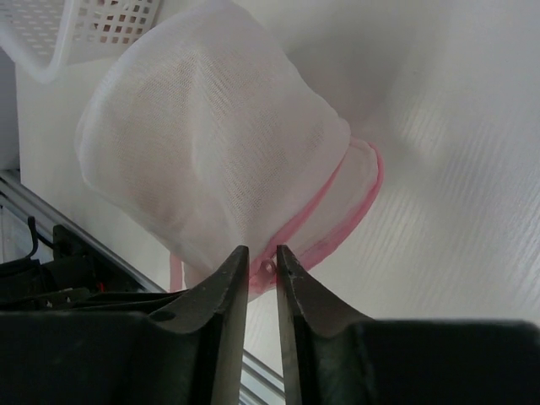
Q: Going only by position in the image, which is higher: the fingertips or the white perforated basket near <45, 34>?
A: The white perforated basket near <45, 34>
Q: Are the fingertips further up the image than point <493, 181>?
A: No
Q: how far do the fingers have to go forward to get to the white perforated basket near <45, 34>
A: 24.7 centimeters
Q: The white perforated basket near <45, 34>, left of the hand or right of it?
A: Left
